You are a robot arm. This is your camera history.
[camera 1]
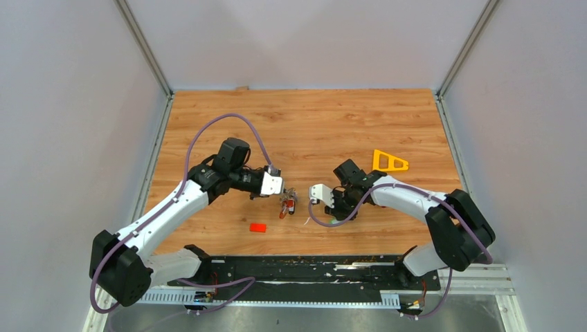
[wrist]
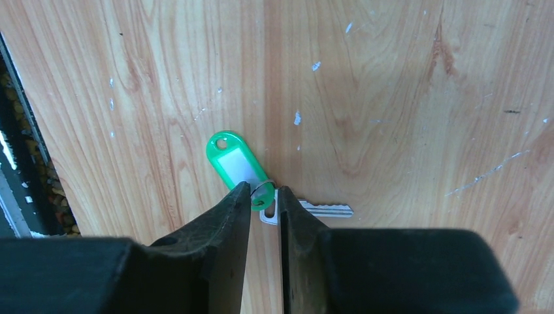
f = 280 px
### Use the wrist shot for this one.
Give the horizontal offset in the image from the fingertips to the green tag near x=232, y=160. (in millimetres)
16 millimeters left

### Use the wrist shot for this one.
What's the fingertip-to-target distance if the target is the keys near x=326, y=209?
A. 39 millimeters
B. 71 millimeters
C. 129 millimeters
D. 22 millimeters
A

